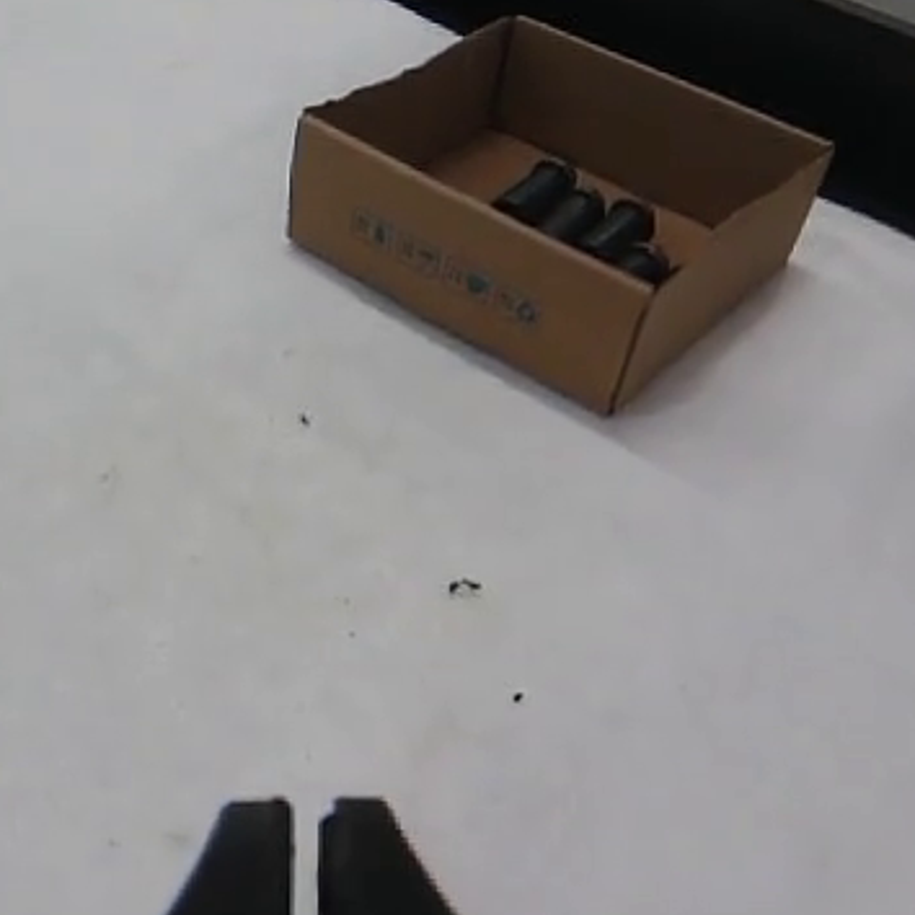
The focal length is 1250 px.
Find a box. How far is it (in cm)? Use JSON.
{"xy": [453, 257], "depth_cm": 45.4}
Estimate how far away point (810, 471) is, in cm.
43.3
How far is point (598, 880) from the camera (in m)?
0.310
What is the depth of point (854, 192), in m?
0.598
